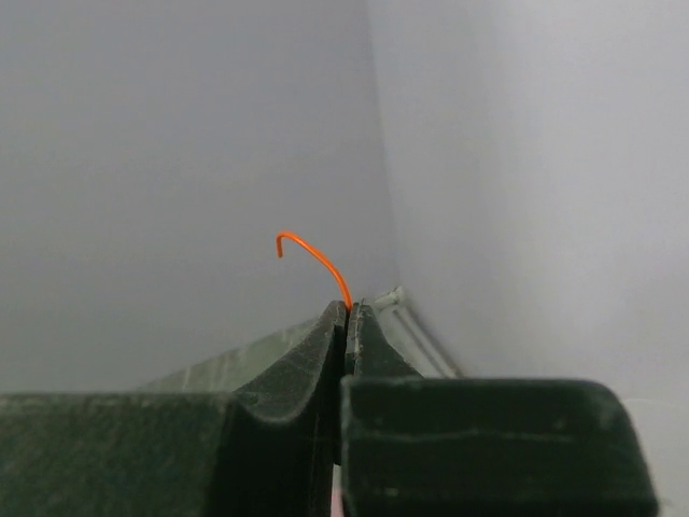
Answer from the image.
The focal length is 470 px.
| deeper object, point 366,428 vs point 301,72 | point 301,72 |
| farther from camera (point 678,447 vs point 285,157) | point 285,157 |
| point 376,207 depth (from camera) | 0.751 meters |
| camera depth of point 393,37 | 0.555 meters |
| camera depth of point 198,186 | 0.636 meters |
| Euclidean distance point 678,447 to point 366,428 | 0.430 meters |
